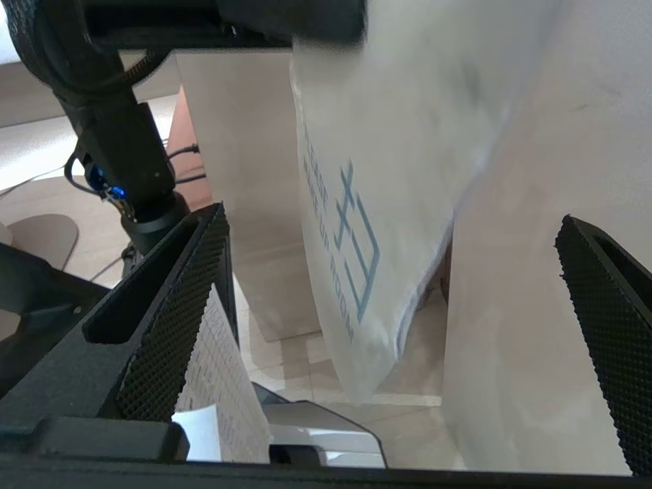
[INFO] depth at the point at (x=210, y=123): 74.4 centimeters.
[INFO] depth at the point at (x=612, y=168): 25.6 centimeters.
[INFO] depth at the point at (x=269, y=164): 81.5 centimeters.
